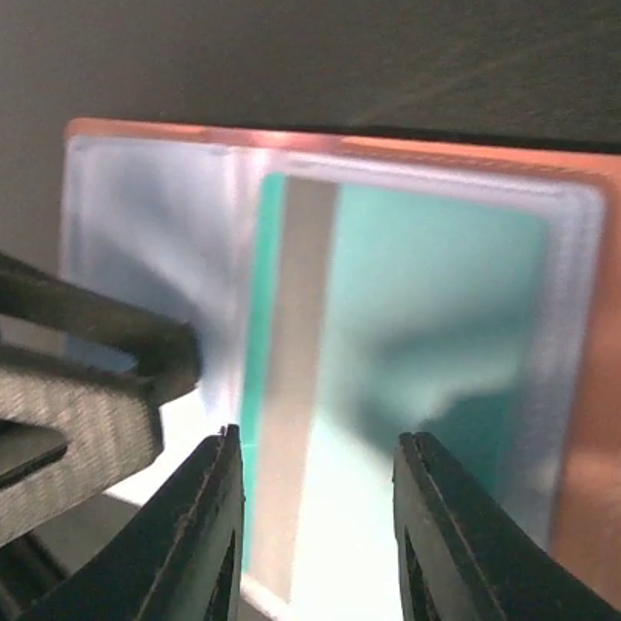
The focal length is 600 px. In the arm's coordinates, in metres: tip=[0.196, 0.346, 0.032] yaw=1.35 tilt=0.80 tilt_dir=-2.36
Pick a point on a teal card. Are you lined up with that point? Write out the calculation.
Teal card: at (444, 300)
Spot straight below the gripper: (381, 435)
Gap right in the picture ≈ 0.013 m
Gap up in the picture ≈ 0.025 m
Picture right, in the arm's axes = (cos(yaw), sin(yaw)) = (cos(1.35), sin(1.35)) = (0.219, 0.976)
Picture up, in the arm's axes = (-sin(yaw), cos(yaw)) = (-0.976, 0.219)
Move = gap right × picture right + gap up × picture up = 0.013 × (0.219, 0.976) + 0.025 × (-0.976, 0.219) = (-0.022, 0.018) m
Goal = tip + move = (0.196, 0.346) + (-0.022, 0.018) = (0.174, 0.364) m
Length of the move = √((-0.022)² + 0.018²) = 0.028 m
Lined up (within 0.02 m)? 0.028 ≥ 0.02, so no
